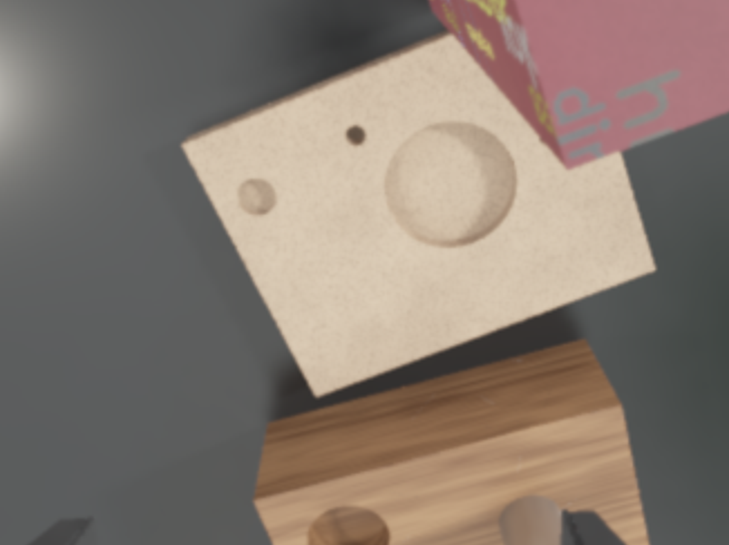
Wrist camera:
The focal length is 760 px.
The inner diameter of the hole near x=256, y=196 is 14 millimeters.
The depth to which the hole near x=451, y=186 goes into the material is 7 millimeters.
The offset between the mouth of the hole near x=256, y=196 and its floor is 4 millimeters.
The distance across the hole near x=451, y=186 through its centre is 49 millimeters.
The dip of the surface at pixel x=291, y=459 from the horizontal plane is 90°.
